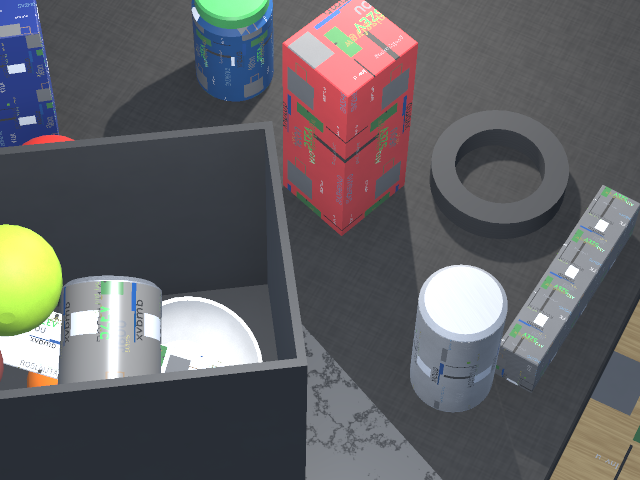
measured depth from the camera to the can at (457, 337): 131 cm
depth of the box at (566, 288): 141 cm
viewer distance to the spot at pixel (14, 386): 141 cm
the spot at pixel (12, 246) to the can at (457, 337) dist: 33 cm
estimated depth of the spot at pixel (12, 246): 122 cm
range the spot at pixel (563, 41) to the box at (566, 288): 29 cm
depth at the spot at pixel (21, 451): 123 cm
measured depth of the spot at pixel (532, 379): 140 cm
